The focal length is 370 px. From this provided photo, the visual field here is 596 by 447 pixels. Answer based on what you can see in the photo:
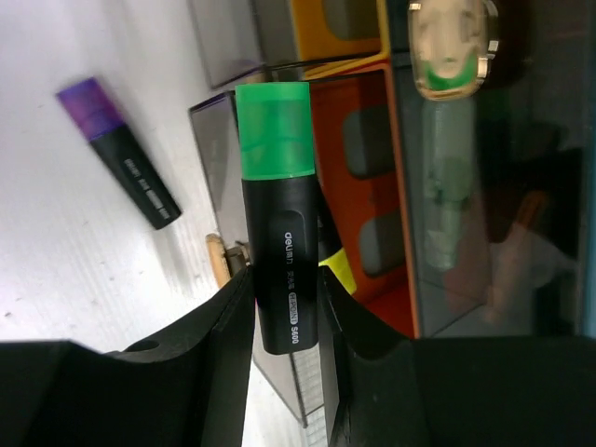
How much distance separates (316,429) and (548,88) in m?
0.384

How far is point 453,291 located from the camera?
0.172 meters

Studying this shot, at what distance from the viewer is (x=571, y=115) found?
0.356ft

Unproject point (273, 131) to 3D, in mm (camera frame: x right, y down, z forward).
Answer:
(-8, -30, 117)

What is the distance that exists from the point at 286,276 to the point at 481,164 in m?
0.085

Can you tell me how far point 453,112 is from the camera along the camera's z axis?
142mm

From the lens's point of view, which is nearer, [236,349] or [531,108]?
[236,349]

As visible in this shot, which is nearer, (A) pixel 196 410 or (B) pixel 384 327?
(A) pixel 196 410

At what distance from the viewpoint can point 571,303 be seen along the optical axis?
0.126 metres

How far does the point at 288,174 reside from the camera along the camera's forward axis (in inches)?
4.77

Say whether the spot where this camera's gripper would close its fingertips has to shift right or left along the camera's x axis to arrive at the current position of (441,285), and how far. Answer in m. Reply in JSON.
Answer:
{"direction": "right", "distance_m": 0.074}

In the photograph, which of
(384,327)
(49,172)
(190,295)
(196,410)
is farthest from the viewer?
(190,295)

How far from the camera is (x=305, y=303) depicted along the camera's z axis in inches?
5.36

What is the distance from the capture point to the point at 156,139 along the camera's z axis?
26.1 cm

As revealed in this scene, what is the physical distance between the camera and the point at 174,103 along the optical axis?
0.262m

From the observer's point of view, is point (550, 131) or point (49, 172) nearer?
point (550, 131)

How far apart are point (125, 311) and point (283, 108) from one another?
0.727ft

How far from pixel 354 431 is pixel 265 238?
7.6cm

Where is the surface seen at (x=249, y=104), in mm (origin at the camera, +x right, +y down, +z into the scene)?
(-16, -39, 117)

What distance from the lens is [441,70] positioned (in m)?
0.124

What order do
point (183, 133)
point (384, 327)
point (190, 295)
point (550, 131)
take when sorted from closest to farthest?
point (384, 327) < point (550, 131) < point (183, 133) < point (190, 295)

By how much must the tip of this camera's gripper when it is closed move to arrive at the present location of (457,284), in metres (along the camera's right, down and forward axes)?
(0.078, 0.008, 0.020)

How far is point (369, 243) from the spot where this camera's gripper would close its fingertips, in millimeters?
126

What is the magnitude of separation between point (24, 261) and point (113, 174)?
78mm

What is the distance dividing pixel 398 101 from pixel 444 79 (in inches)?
1.44

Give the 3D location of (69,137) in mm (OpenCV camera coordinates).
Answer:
(-148, -57, 234)

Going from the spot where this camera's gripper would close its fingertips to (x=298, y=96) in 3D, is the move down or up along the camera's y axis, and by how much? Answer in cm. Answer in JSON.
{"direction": "up", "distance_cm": 6.1}
